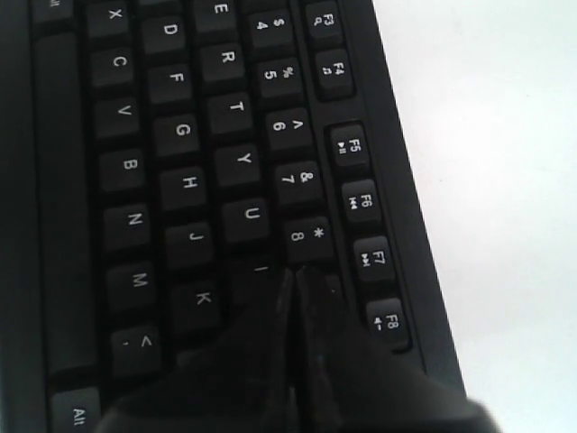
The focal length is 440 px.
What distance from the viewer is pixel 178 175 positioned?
14.7 cm

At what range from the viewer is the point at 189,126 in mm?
151

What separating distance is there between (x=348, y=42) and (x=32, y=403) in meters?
0.15

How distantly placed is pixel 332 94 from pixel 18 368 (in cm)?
13.2

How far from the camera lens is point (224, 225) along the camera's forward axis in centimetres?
14.3

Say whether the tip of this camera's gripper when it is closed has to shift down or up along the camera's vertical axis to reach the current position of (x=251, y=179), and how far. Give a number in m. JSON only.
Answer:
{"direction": "up", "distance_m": 0.040}

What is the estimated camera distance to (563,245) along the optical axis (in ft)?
0.55

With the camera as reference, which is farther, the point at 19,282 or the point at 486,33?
the point at 486,33

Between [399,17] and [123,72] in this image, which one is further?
[399,17]

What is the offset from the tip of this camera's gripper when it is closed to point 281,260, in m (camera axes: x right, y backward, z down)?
(-0.004, -0.022, -0.014)

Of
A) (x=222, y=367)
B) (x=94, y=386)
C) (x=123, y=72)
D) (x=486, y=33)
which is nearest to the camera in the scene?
(x=222, y=367)

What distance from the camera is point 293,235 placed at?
0.466ft

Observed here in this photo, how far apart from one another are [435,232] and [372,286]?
44 mm

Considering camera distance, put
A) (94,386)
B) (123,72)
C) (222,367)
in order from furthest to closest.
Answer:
(123,72) > (94,386) > (222,367)

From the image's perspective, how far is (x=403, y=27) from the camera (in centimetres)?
18.5

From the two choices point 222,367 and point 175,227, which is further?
point 175,227

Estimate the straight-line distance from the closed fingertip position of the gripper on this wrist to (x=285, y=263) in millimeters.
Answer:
25

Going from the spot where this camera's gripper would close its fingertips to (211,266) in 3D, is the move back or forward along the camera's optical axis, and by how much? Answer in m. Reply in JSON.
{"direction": "forward", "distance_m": 0.021}

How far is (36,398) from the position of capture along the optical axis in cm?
13.3

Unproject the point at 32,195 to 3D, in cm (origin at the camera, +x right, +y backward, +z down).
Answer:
(-8.5, -14.9, -0.1)

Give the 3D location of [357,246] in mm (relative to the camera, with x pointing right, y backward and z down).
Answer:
(22, -141, 15)

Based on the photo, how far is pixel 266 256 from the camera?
14.1cm

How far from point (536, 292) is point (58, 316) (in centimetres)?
16.3

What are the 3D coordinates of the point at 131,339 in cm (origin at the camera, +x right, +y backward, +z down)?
(-4.7, -13.5, 4.2)

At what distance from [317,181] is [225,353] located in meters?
0.08

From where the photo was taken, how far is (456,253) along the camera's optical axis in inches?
6.55

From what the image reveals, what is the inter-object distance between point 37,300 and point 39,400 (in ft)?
0.10
